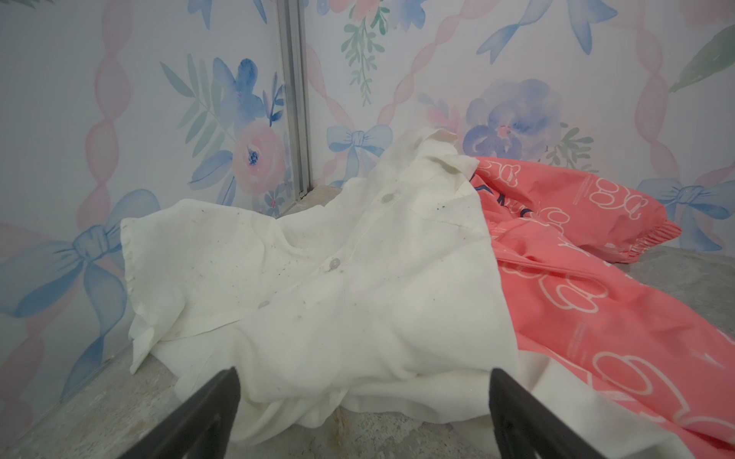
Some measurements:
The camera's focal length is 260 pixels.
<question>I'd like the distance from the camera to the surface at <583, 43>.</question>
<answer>It's 14.9 inches away.</answer>
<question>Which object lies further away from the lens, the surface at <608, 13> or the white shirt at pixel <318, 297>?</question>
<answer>The surface at <608, 13> is the farther one.</answer>
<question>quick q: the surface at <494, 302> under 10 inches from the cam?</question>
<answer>yes</answer>
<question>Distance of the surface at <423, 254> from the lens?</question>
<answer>Close to 7.1 inches.</answer>
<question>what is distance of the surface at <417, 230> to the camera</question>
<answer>7.6 inches from the camera.</answer>
